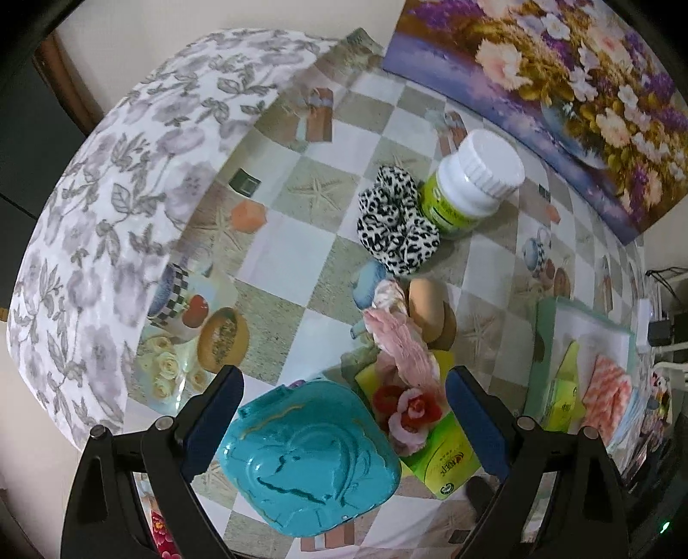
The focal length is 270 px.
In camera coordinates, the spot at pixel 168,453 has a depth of 5 cm.
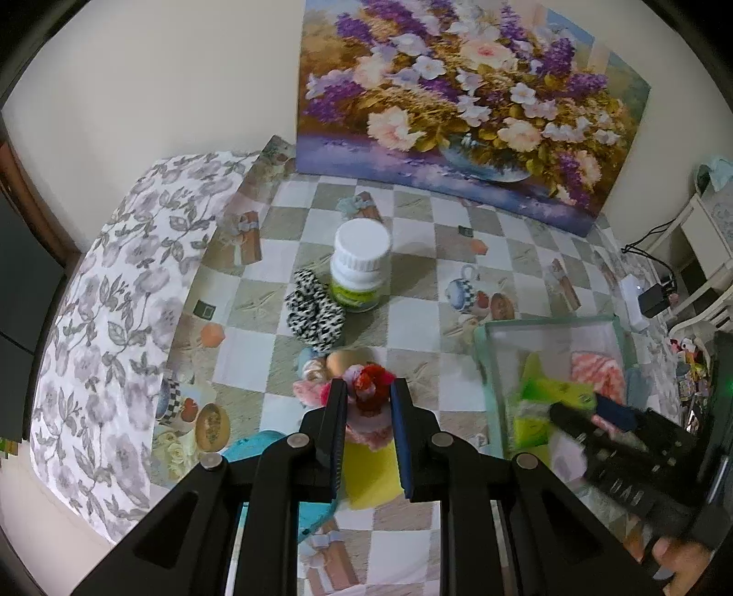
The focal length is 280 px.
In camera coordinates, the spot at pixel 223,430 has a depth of 25 cm.
